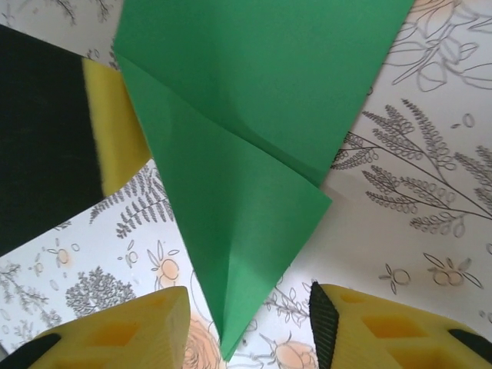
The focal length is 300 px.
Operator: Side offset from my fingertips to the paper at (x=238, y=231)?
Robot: 0.005 m to the left
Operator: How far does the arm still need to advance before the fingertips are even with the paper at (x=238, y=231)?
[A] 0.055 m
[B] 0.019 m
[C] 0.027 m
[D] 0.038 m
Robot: [D]
